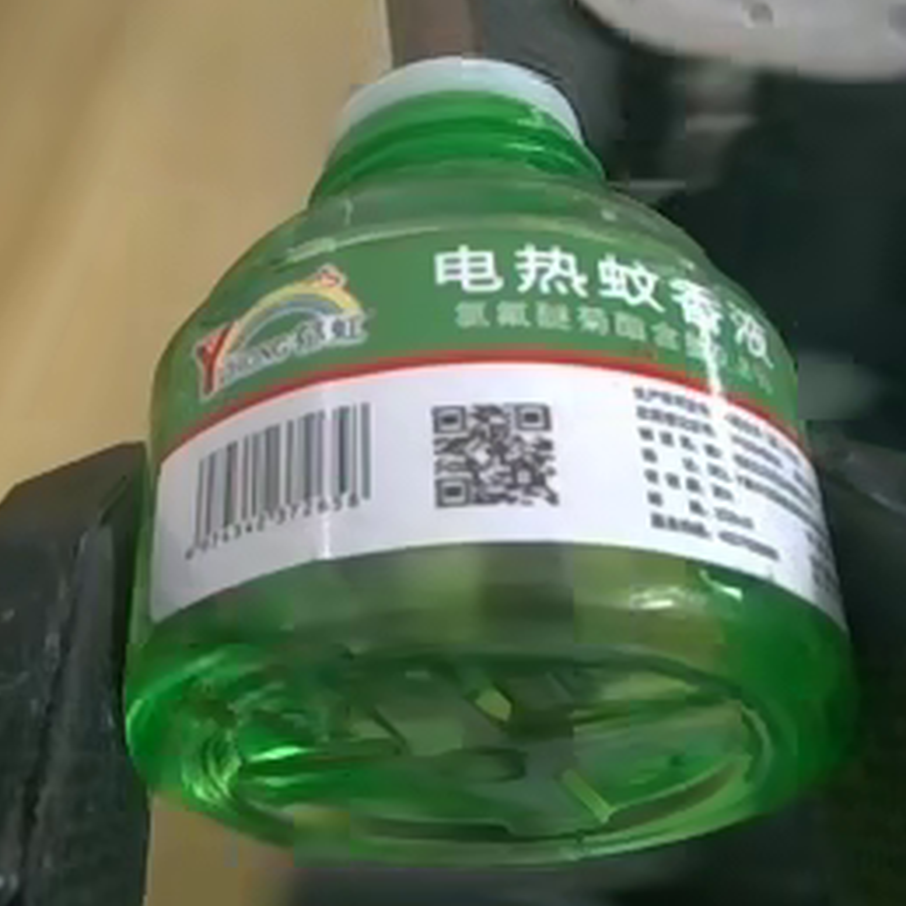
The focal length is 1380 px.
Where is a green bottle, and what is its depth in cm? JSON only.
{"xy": [484, 599], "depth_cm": 6.6}
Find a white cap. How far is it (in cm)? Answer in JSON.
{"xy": [456, 75], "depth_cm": 10.0}
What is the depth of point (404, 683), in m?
0.070
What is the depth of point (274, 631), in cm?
6.9
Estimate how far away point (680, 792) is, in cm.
8.1
